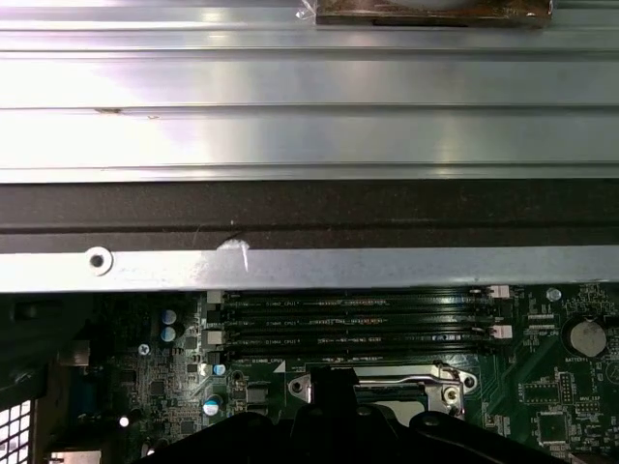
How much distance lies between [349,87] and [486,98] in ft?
0.30

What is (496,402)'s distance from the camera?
0.681ft

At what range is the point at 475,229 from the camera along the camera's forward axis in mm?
66

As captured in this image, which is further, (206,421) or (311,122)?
(311,122)

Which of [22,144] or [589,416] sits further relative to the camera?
[22,144]

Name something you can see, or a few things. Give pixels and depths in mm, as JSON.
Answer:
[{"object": "case wall", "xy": [309, 266], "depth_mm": 65}]

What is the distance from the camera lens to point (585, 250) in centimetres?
6.7

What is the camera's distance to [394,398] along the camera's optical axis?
0.20 metres

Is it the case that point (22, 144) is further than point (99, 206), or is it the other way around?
point (22, 144)

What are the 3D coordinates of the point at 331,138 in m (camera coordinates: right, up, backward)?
(0.014, 0.064, -0.250)

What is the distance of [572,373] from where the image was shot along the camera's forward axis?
21.1 cm

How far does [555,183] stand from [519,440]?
0.20 meters

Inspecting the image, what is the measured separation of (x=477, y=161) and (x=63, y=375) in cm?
26.7

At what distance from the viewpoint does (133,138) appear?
0.812ft

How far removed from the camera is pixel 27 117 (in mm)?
246

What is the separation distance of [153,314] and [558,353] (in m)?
0.23

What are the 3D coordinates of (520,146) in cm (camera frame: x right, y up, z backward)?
(14.0, 6.0, -25.1)

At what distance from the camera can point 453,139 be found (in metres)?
0.25
